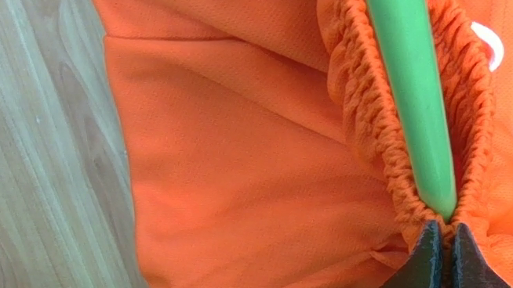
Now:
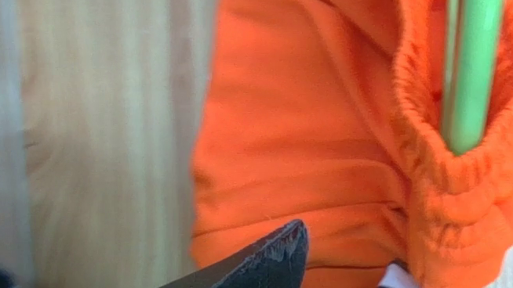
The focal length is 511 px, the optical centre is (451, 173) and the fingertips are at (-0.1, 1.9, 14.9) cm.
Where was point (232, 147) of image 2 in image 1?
[180, 229]
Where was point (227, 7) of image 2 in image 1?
[119, 72]
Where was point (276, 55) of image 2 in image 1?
[196, 111]
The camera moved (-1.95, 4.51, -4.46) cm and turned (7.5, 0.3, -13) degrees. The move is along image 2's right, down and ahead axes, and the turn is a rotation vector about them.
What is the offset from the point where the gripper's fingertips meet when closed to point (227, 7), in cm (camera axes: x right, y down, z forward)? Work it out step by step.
In image 1: (119, 72)
Lens distortion: small
Corrected for the turn = (119, 72) rotated by (-7.5, -0.3, 13) degrees = (147, 69)
Shift in x = 147 - 227 = -80 px
Pixels from centre = 147 - 451 = -304 px
Depth = (focal length * move right - pixels from centre * move ahead) / shift = (511 * (-1.95) - (-304) * (-4.46)) / (-80) = (-996.45 - 1355.84) / (-80) = -2352.29 / (-80) = 29.4 cm
Right of the camera = (x - centre x) * depth / focal length = (227 - 451) * 29.4 / 511 = -12.9 cm
Down from the camera = (y - centre y) * depth / focal length = (7 - 173) * 29.4 / 511 = -9.6 cm
From the fingertips = (right, down, depth) - fingertips = (-12.9, -9.6, 29.4) - (-0.1, 1.9, 14.9) = (-12.8, -11.5, 14.5) cm
Between the fingers? no
